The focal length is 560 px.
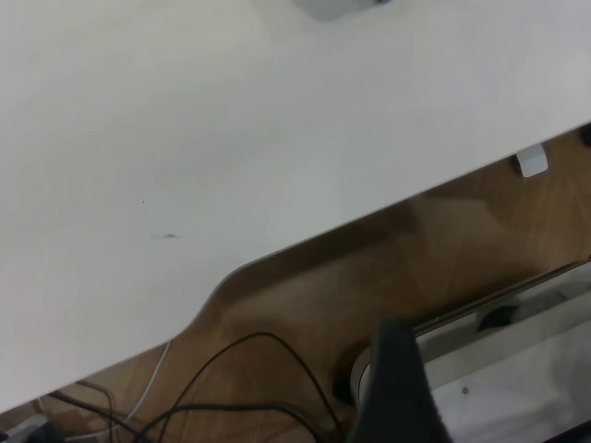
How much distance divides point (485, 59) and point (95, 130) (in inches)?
9.23

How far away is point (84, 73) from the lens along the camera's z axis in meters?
0.34

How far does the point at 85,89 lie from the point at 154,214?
0.09 metres

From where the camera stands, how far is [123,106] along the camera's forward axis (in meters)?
0.34

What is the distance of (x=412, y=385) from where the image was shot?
9.7 centimetres

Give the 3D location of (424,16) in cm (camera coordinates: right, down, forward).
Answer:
(7.4, -12.9, 34.7)

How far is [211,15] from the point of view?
34.7 cm

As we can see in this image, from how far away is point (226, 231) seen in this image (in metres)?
0.32

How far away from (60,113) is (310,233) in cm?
16.2

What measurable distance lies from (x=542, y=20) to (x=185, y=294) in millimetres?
269

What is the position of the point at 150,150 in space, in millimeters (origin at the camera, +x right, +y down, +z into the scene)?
(-88, -45, 330)

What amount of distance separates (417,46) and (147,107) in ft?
0.54

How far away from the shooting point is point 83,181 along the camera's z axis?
326mm

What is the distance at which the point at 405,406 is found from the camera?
3.54 inches

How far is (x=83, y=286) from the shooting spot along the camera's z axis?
31.5 cm

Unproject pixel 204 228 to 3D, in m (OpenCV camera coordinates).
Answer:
(-0.055, 0.000, 0.322)

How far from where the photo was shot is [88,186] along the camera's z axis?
325mm

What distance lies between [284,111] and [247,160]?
37 millimetres
